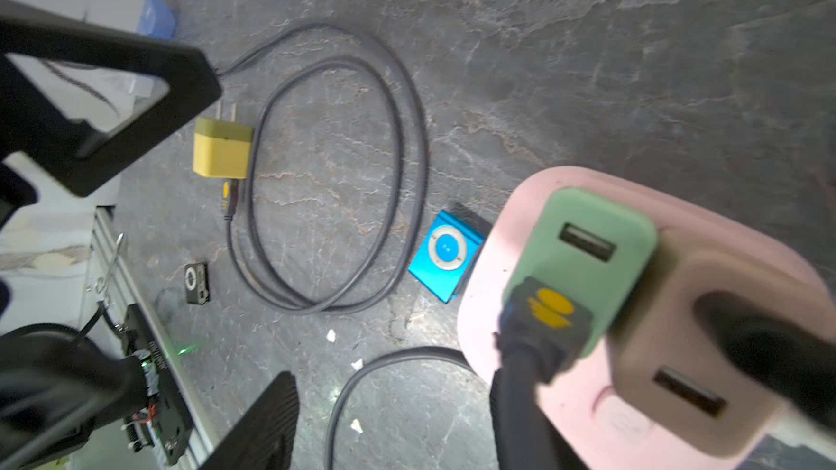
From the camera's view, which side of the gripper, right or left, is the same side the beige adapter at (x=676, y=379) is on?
right
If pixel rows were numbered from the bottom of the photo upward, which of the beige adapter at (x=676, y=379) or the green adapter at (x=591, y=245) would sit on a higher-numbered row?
the green adapter
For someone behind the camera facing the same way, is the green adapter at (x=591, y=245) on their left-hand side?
no
